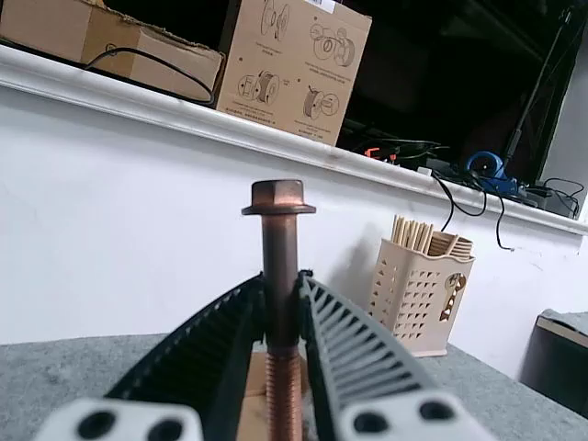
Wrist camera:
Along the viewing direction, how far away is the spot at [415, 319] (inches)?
around 24.5 in
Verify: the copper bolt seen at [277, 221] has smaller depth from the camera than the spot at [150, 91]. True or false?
true
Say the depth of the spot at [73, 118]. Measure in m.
around 0.413 m
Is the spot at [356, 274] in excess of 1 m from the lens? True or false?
false
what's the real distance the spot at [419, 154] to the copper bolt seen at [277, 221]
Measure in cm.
around 64.9 cm
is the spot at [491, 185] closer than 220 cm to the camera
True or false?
true
